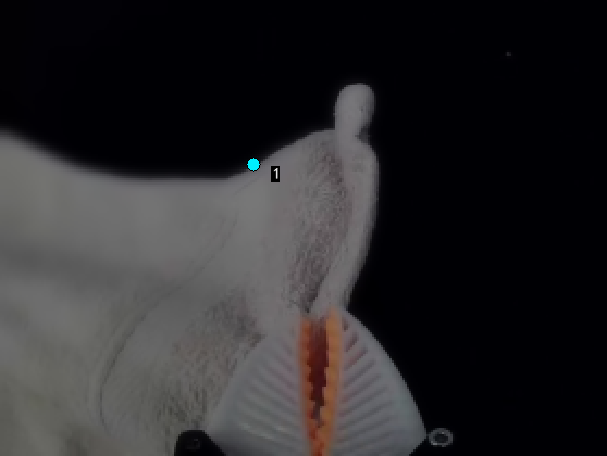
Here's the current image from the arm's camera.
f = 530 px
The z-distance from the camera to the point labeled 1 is 0.247 meters.
